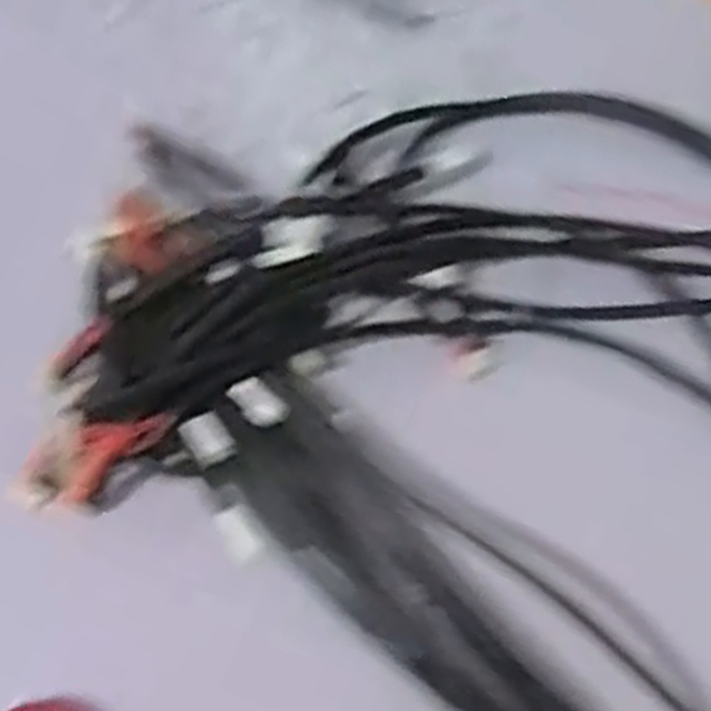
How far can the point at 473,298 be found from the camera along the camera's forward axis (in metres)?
0.587

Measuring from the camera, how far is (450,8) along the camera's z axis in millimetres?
661

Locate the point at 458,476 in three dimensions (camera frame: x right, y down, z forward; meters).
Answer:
(0.057, 0.066, 0.579)

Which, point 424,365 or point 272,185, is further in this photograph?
point 272,185

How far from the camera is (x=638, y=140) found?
0.635 metres

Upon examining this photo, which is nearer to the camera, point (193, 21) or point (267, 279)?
point (267, 279)

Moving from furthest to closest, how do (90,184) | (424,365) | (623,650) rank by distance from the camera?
(90,184) > (424,365) > (623,650)

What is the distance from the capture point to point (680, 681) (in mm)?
518

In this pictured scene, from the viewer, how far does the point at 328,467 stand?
564 millimetres

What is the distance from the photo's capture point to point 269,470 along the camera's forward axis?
1.817 ft

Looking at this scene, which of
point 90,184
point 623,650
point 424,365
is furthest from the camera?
point 90,184

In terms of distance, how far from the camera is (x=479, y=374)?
0.576 m

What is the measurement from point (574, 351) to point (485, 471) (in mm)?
82

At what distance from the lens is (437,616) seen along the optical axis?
535mm

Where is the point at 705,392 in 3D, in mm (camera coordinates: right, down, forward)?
(190, 20, 561)

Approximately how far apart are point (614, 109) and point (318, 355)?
24.2cm

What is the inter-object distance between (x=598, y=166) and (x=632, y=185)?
2.4 cm

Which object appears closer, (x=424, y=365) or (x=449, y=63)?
(x=424, y=365)

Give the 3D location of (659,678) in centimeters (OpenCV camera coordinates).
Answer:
(15.1, 16.0, 51.7)

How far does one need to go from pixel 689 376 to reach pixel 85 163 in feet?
1.223

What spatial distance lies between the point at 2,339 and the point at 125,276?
0.092 meters

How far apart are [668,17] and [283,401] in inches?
13.90

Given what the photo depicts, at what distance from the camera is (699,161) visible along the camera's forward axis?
633 mm
